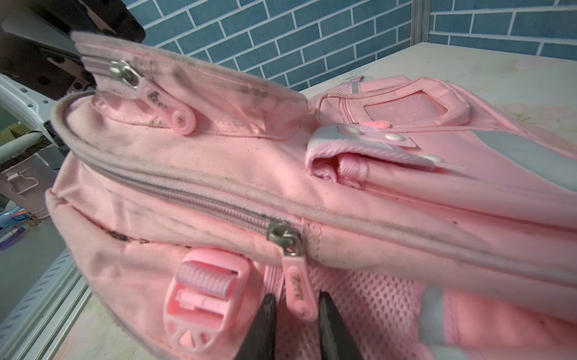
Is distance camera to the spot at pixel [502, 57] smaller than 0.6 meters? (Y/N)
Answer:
Y.
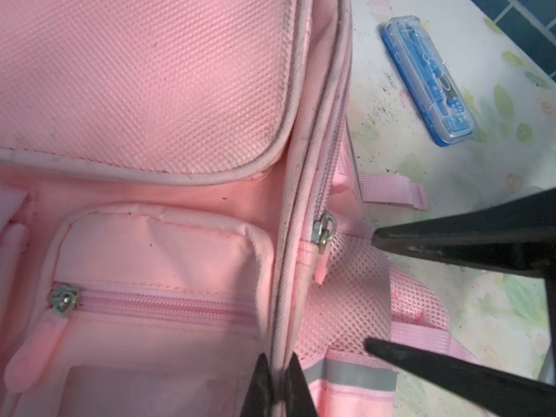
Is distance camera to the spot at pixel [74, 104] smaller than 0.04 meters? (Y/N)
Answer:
N.
